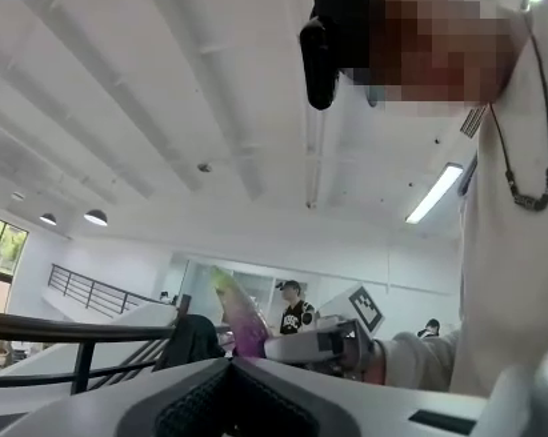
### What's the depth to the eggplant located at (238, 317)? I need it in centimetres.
It's 19 centimeters away.

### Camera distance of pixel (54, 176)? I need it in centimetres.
That's 350 centimeters.

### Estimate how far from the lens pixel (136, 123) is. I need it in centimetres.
It's roughly 276 centimeters from the lens.

